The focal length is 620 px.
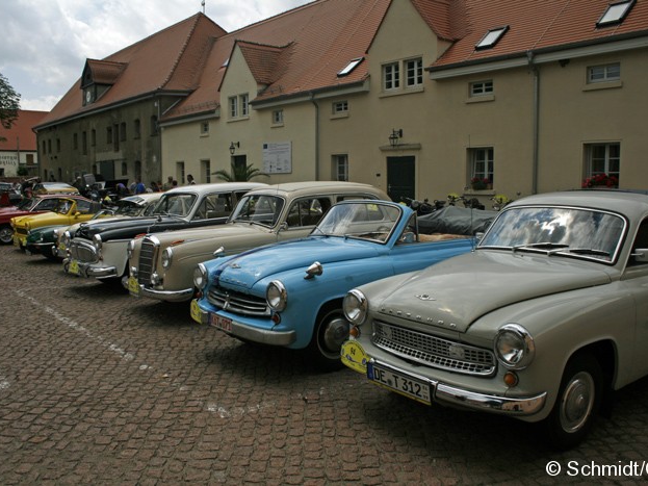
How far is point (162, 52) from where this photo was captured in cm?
3906

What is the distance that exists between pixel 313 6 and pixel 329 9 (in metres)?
2.15

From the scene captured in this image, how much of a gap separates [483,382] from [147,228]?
727 centimetres

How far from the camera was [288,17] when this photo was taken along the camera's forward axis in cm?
3214

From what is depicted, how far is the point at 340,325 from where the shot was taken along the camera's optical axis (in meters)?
5.81

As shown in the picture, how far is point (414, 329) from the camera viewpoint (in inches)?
168

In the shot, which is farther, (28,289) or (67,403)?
(28,289)

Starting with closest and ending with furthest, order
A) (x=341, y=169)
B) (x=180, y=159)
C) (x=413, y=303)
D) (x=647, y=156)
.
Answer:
1. (x=413, y=303)
2. (x=647, y=156)
3. (x=341, y=169)
4. (x=180, y=159)

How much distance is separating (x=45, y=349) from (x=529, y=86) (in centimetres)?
1383

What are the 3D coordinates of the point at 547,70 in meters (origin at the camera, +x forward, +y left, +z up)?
(15.90, -5.74, 4.44)

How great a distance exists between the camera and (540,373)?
369 centimetres

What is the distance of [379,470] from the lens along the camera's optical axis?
12.9 ft

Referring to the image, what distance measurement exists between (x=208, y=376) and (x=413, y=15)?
1622 centimetres

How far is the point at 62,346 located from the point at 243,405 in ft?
9.63

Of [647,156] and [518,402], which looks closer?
[518,402]

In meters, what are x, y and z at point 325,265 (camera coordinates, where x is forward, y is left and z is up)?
(5.94, -0.01, -0.22)

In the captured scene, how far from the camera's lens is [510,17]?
18020 millimetres

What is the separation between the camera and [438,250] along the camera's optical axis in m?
6.73

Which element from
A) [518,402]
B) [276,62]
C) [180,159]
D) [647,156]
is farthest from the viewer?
[180,159]

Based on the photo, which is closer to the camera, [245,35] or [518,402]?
[518,402]

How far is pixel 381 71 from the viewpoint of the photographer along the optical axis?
2053cm

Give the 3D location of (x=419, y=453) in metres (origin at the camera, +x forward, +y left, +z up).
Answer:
(4.14, -0.64, -1.41)

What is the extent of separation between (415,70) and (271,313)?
1565cm
